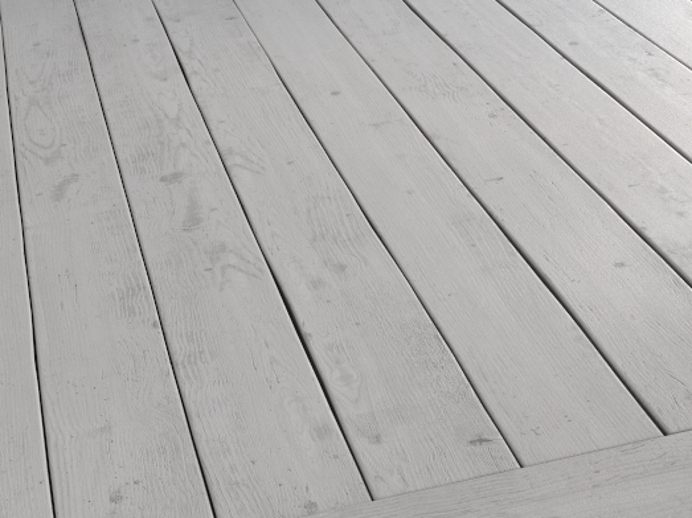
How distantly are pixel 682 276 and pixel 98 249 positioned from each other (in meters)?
0.83

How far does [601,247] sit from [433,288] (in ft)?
0.84

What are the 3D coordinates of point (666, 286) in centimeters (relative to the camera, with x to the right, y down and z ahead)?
(42, 3, 163)

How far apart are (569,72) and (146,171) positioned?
81 cm

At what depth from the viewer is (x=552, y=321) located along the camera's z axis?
1572 mm

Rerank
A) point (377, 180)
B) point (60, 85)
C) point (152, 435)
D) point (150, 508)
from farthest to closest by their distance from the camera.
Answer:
point (60, 85) > point (377, 180) > point (152, 435) > point (150, 508)

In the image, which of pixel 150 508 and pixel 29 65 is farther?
pixel 29 65

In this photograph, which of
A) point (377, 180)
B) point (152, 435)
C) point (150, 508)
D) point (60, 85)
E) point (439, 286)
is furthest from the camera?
point (60, 85)

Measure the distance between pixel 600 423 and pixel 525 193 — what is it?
0.52m

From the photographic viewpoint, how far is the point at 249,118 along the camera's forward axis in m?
2.10

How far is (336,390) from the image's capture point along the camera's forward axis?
57.8 inches

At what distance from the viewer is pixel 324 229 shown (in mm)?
1777

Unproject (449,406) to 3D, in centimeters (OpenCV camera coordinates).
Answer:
(12, 17, 144)

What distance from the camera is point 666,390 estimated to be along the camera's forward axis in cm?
145

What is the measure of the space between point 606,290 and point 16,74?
1.29 metres

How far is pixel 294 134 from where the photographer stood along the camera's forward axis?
204cm

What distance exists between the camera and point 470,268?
168 cm

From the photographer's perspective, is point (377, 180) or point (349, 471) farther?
point (377, 180)

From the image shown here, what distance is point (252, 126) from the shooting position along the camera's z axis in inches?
81.5

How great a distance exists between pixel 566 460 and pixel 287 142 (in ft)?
2.80

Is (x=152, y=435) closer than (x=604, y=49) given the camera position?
Yes

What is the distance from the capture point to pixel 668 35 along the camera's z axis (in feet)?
7.60

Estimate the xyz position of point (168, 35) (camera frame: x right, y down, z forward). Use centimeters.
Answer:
(-37, -48, 244)
